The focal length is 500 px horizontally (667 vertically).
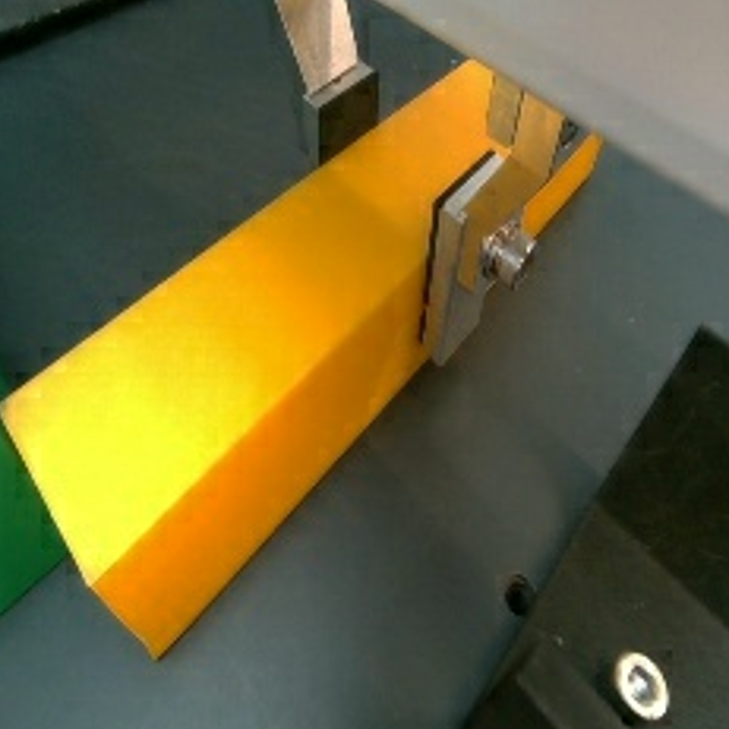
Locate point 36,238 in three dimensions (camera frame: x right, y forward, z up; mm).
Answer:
(-114, 169, 33)

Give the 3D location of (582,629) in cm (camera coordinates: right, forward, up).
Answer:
(4.9, 10.9, -4.4)

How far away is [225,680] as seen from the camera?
0.11 metres

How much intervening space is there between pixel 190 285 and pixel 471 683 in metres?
0.09

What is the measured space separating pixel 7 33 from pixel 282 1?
18.4 cm

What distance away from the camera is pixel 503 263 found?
10.7 cm

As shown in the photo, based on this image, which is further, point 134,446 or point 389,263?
point 389,263

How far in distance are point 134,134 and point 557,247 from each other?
16.9 centimetres

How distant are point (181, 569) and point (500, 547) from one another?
0.08m

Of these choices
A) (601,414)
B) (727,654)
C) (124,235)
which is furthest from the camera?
(124,235)

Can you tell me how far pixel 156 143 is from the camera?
0.20 meters

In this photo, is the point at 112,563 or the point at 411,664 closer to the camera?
the point at 112,563

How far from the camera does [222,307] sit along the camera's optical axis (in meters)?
0.11

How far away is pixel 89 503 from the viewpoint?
8.3cm

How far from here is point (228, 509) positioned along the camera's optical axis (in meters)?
0.10

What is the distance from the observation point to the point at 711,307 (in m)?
0.17

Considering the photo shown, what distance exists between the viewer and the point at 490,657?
0.11 m

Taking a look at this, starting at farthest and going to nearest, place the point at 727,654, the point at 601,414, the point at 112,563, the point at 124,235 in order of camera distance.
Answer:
the point at 124,235 > the point at 601,414 > the point at 727,654 > the point at 112,563

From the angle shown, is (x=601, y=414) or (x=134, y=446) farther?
(x=601, y=414)

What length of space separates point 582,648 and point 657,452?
3.9 centimetres

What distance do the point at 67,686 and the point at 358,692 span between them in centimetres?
6.3

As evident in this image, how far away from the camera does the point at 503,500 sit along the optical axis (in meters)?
0.13

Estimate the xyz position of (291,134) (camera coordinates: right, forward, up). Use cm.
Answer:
(-3.0, 20.5, 7.1)
